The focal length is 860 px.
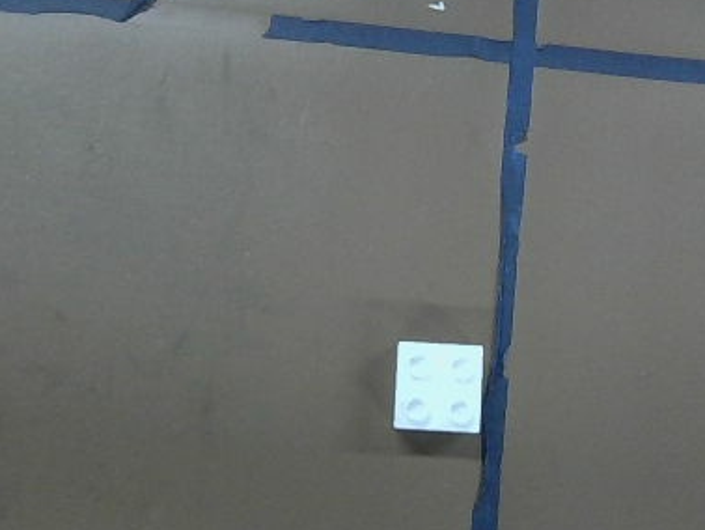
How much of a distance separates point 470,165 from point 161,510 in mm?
182

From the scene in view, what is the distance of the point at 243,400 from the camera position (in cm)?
33.7

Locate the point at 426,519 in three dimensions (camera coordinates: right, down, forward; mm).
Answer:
(28, 98, 332)

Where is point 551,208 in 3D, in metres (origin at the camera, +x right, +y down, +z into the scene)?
(0.080, -0.023, 0.347)

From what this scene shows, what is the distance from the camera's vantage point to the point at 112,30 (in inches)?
13.89

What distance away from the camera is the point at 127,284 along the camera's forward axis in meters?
0.342

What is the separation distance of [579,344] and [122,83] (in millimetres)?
211

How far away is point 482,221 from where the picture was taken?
34.6 centimetres

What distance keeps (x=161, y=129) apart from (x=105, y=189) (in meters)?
0.033

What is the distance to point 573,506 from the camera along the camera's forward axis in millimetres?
334

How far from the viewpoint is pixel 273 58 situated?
352 mm

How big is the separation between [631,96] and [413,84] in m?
0.090

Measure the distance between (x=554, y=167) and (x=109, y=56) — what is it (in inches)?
7.33

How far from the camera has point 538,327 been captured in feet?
1.120

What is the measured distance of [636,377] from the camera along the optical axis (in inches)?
13.38

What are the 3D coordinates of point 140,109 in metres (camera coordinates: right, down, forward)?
(-0.085, -0.063, 0.349)

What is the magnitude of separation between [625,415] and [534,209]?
0.291ft

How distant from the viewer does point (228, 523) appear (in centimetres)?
33.2
